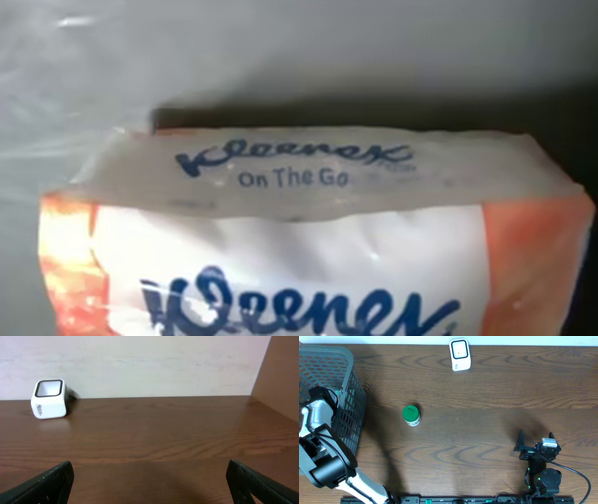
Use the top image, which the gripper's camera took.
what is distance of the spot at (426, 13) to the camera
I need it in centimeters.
7.4 cm

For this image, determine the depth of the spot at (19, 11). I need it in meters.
0.077 m

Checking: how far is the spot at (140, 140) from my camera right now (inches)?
3.0 in

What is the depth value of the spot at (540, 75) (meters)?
0.076 m

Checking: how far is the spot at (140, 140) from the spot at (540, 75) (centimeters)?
5.2 cm

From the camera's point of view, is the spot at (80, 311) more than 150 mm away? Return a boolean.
false

